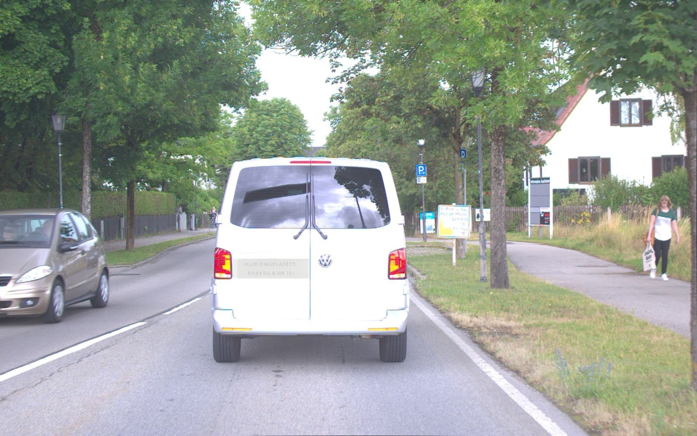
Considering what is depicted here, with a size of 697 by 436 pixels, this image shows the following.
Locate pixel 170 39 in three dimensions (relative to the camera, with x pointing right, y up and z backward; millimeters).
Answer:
(-4615, 4529, -32625)

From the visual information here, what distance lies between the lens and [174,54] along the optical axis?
3446 centimetres

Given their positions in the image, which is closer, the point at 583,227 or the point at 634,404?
the point at 634,404

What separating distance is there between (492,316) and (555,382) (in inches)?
252

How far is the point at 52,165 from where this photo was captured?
4529 centimetres

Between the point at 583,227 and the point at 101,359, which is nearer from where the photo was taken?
the point at 101,359

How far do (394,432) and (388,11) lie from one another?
1317 centimetres

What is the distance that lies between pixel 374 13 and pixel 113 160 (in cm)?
2535

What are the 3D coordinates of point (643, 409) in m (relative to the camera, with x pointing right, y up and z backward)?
(2.10, -1.37, -8.76)

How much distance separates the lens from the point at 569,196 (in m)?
53.1

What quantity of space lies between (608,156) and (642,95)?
169ft

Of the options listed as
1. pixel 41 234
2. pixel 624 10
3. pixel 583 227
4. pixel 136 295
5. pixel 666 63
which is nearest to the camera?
pixel 666 63

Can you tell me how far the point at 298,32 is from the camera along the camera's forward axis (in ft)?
71.0

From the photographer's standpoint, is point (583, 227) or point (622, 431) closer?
point (622, 431)

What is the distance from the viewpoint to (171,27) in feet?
108

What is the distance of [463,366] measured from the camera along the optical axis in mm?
11653

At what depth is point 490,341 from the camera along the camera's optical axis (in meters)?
13.9

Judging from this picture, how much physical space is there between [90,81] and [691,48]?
26.1m

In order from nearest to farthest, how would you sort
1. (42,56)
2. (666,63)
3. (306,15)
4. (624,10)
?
1. (666,63)
2. (624,10)
3. (306,15)
4. (42,56)

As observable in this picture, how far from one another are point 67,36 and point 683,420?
27.7 metres

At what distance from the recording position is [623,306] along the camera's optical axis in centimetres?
1914

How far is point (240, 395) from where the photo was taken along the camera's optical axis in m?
10.3

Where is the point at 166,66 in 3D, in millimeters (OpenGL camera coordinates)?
(-4680, 3800, -32373)
